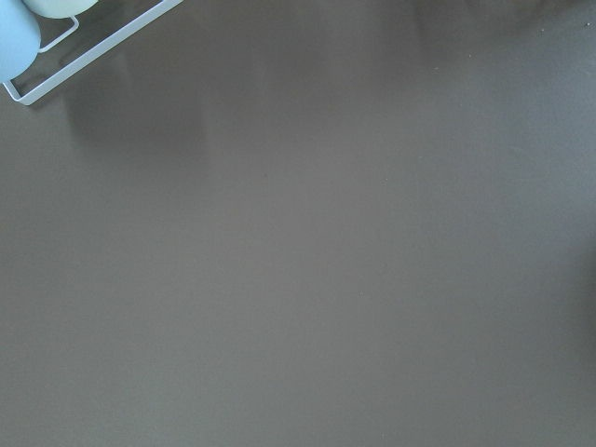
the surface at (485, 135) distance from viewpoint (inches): 15
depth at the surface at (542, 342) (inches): 15
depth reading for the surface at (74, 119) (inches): 15
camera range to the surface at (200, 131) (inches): 15
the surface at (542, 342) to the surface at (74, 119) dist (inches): 18
